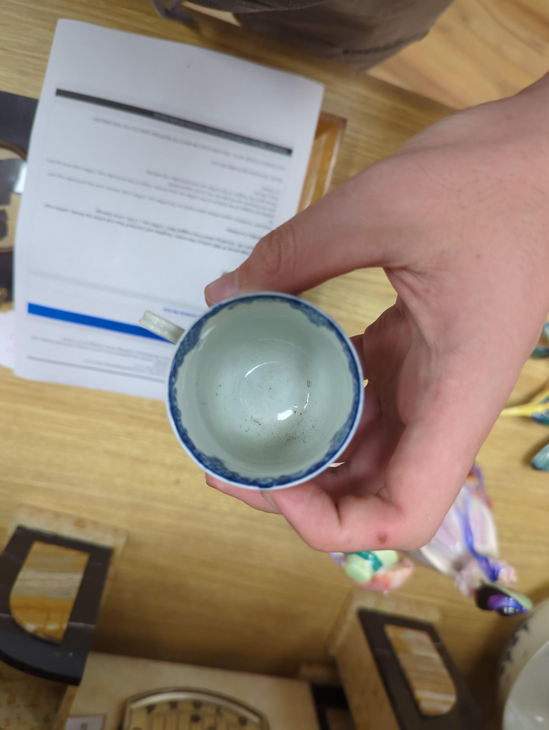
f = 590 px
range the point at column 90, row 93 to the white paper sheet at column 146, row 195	7.9 centimeters
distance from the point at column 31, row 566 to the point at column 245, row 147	37.2 centimeters
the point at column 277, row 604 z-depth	57.5 centimeters
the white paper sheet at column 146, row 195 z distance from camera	44.3 centimeters
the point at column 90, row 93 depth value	42.4 centimeters
